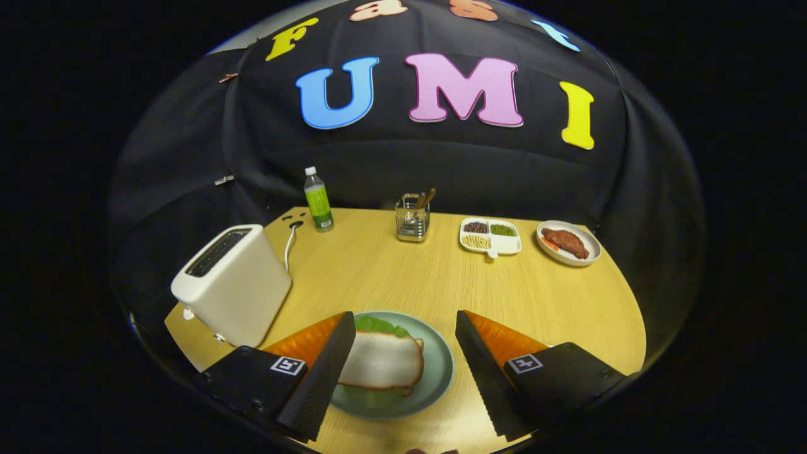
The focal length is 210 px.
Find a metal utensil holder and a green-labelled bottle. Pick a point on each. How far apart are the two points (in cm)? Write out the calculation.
Metal utensil holder: at (413, 219), depth ≈ 50.7 cm
Green-labelled bottle: at (318, 200), depth ≈ 54.1 cm
Difference in the image plane ≈ 27.6 cm
Depth difference = 54.1 - 50.7 = 3.4 cm
Total distance = √(difference in the image plane² + depth difference²) = √(27.6² + 3.4²) = 27.8 cm
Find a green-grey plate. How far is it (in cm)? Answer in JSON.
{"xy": [437, 369], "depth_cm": 21.2}
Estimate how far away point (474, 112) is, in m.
0.493
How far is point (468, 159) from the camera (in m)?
0.586
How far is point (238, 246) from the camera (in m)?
0.235
